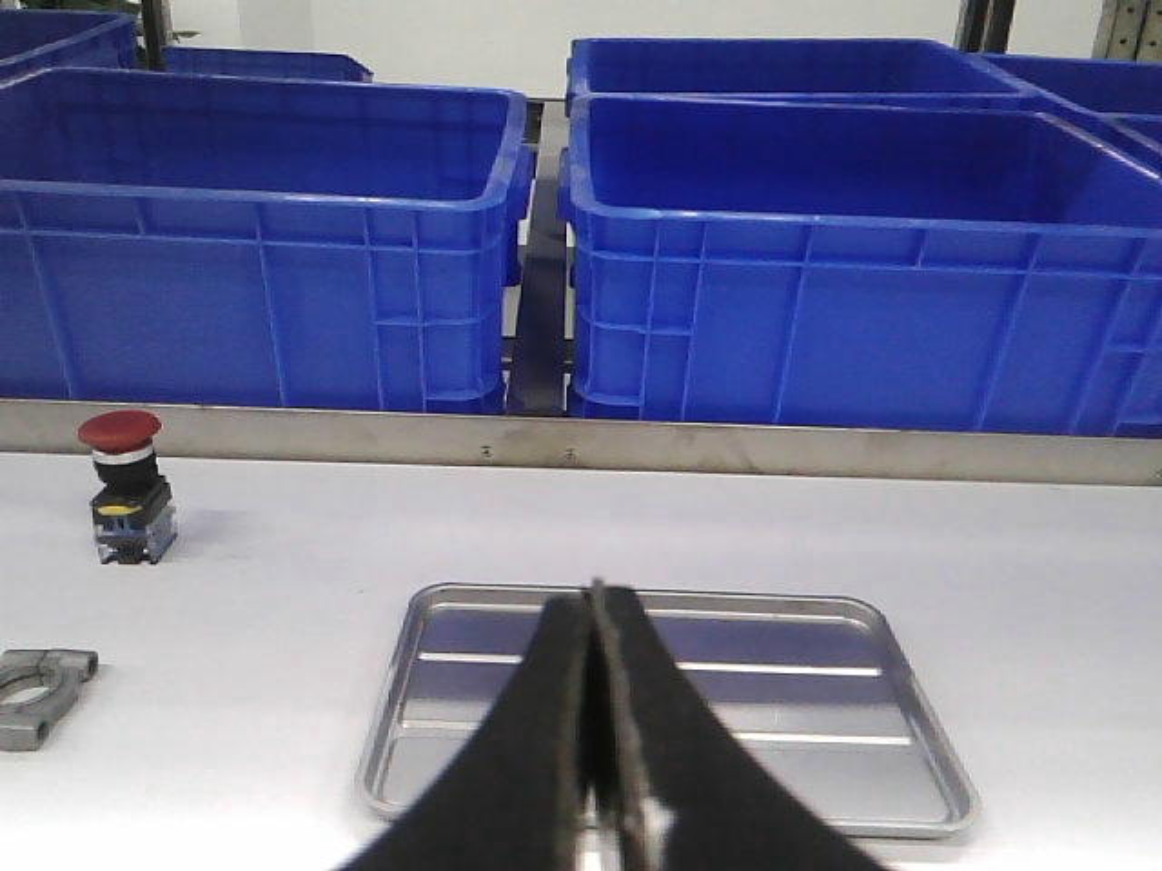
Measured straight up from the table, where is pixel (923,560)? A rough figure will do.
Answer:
It's 0 cm up.
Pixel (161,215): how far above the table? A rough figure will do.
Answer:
Its height is 16 cm.
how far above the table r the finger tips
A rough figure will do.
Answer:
The drop is 20 cm.
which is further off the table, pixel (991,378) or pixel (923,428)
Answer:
Pixel (991,378) is higher.
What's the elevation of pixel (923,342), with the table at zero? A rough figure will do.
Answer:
Its height is 10 cm.
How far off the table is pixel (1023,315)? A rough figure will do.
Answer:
Its height is 12 cm.
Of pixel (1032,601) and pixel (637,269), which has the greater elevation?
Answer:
Pixel (637,269) is higher.
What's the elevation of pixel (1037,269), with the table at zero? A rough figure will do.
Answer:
Its height is 15 cm.
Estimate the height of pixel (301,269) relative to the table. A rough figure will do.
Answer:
It's 13 cm up.
